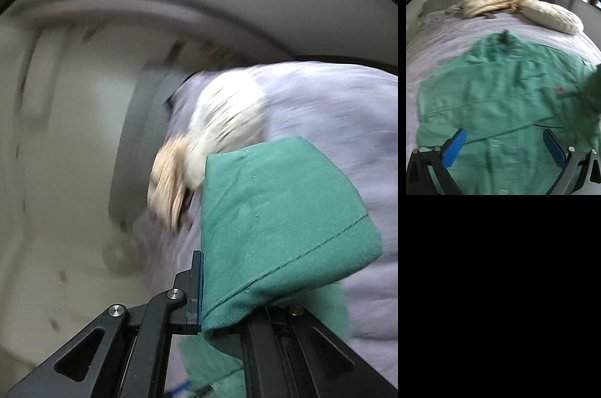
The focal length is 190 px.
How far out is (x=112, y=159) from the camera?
1.601 m

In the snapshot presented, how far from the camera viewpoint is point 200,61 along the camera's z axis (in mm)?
1329

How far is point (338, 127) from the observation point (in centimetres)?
18.9

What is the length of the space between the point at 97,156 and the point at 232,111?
61.83 inches

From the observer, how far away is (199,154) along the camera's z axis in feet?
1.502

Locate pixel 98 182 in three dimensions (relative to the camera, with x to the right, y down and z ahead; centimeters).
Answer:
(-101.5, -17.8, 171.6)

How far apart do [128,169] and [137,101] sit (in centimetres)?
59.7

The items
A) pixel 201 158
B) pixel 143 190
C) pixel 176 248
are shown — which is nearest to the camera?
pixel 201 158

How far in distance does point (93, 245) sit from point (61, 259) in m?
0.570

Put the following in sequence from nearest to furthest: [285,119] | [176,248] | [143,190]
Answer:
[285,119], [176,248], [143,190]

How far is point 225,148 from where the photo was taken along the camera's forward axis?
37.2 centimetres

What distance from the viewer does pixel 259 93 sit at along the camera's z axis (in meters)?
0.376

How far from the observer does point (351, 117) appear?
16.7cm

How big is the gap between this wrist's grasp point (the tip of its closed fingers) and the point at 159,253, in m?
1.069

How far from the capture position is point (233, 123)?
0.365 metres

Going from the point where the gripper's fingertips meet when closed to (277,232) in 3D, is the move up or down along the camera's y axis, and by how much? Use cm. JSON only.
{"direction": "up", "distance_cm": 3.0}

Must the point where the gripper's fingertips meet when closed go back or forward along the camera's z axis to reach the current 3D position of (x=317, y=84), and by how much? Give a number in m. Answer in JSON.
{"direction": "forward", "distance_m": 0.099}

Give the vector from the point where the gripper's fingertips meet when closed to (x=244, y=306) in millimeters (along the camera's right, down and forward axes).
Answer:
(12, -3, -66)

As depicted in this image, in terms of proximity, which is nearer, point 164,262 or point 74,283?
point 164,262

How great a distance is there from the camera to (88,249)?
7.546 feet

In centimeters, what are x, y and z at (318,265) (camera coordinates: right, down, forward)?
(4.2, 2.3, 5.3)

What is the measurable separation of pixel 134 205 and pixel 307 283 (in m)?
1.854

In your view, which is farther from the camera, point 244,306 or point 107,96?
point 107,96

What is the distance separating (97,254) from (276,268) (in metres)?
2.804

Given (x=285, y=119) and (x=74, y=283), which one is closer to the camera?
(x=285, y=119)

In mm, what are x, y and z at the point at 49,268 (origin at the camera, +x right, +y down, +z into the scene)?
(-2035, 903, 1832)

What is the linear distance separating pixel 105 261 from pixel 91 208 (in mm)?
780
